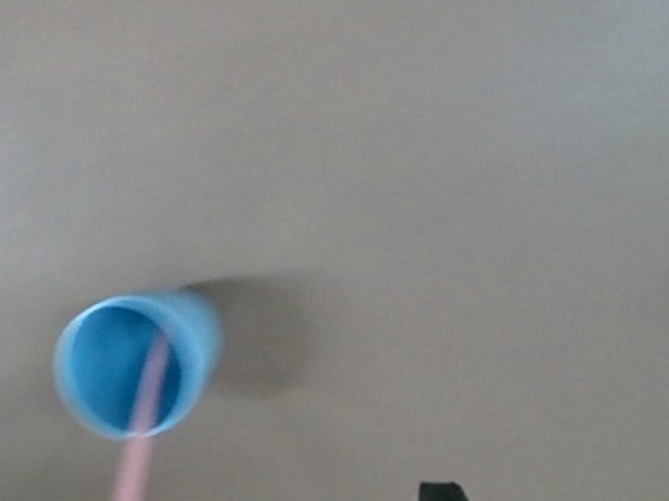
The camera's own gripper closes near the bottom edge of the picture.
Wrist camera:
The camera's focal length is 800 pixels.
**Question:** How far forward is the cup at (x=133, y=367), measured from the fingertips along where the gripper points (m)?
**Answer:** Approximately 0.357 meters.

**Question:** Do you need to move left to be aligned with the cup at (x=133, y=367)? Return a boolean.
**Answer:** true

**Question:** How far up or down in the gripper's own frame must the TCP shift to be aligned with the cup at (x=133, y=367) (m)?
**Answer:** 0.087 meters down.

